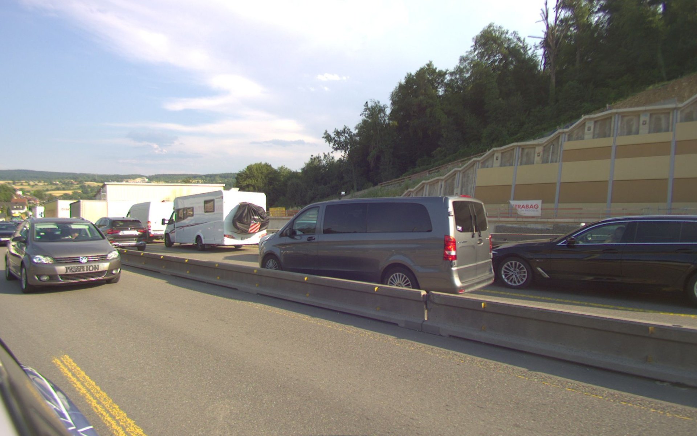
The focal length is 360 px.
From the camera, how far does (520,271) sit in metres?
6.25

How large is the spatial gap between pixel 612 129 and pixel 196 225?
44552mm

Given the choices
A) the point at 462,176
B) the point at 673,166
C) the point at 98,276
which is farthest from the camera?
the point at 462,176

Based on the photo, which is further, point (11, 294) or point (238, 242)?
point (238, 242)

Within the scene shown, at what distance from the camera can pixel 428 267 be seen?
592 cm

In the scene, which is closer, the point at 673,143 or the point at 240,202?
the point at 240,202

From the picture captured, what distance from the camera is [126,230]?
16478 millimetres

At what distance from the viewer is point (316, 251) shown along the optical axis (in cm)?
724

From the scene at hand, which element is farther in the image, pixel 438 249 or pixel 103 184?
pixel 103 184

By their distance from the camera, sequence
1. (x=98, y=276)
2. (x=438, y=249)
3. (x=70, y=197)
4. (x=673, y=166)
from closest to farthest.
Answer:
1. (x=438, y=249)
2. (x=98, y=276)
3. (x=673, y=166)
4. (x=70, y=197)

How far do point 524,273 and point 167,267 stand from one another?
892 centimetres

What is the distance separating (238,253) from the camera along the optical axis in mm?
16596

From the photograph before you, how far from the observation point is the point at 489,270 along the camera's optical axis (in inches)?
205

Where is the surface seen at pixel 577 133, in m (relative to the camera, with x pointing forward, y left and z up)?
(42.82, -27.69, 9.62)

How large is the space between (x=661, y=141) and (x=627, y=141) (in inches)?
110

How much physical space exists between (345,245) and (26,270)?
689 centimetres

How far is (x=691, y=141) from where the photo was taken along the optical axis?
36.1m

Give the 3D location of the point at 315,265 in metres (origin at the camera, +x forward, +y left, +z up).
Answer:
(7.40, 0.57, -0.97)

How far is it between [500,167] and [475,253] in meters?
46.9

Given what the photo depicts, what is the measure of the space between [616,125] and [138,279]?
4823cm

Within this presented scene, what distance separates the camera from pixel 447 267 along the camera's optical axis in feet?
17.9

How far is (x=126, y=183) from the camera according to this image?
73983 millimetres

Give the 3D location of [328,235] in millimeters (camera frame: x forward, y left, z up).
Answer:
(7117, 281, -354)
